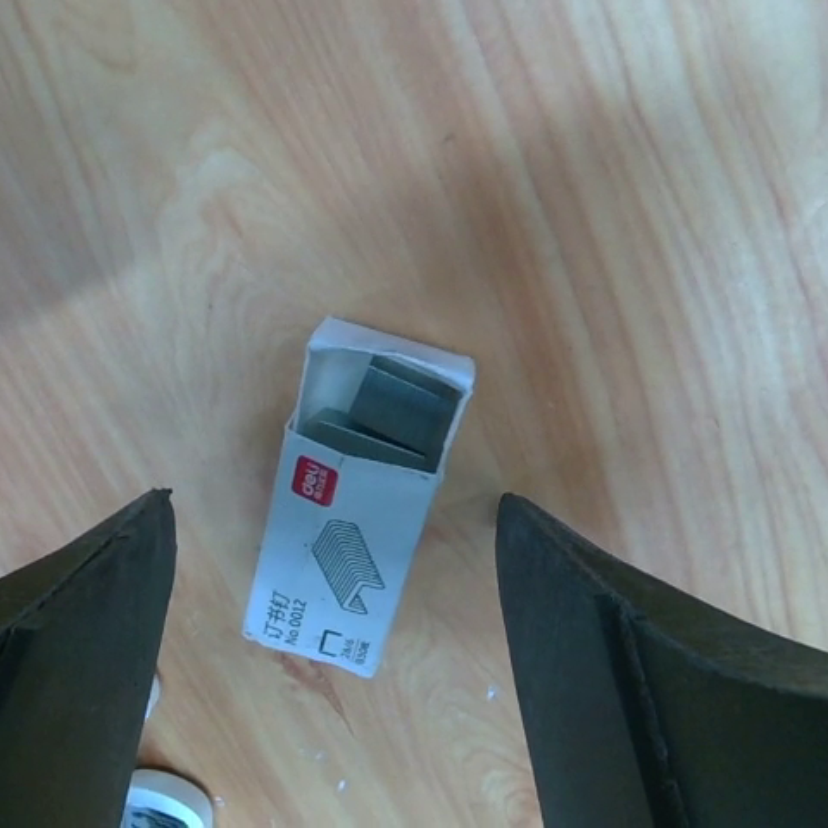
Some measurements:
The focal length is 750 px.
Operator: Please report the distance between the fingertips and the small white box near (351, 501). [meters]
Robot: ~0.012 meters.
